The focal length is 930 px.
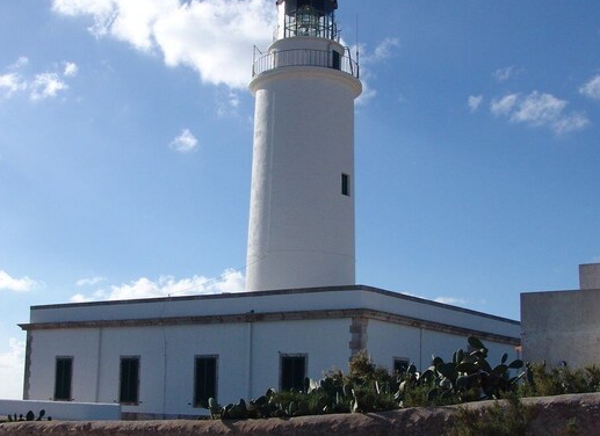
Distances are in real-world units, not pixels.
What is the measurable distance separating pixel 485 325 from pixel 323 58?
26.8 feet

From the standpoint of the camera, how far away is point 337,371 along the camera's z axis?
1453cm

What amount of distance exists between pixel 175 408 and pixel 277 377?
3.06 meters

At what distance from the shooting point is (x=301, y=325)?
67.2 feet

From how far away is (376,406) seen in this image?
10235mm

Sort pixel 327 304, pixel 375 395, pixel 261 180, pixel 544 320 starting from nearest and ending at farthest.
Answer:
1. pixel 375 395
2. pixel 544 320
3. pixel 327 304
4. pixel 261 180

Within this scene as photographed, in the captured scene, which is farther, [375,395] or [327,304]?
[327,304]

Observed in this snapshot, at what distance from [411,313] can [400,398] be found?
36.1 ft

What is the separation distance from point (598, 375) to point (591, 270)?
7.93 meters

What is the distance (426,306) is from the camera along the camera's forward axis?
2202 cm

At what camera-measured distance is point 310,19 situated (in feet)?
85.6

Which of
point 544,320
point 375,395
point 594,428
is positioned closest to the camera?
point 594,428

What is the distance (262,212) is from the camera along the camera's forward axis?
78.1ft

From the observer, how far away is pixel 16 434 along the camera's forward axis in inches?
508

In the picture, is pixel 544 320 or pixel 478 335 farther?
pixel 478 335

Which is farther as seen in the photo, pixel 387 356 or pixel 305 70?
pixel 305 70

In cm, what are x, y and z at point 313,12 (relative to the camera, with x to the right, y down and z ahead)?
(38, -573, 2614)

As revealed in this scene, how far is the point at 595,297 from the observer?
16.0 m

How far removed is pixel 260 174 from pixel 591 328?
419 inches

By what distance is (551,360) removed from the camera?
16.1 metres

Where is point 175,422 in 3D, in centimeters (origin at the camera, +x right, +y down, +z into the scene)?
(-153, 253, 1140)

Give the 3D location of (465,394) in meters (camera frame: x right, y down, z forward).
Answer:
(1.82, 1.95, 10.30)

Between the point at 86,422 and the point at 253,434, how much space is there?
302cm
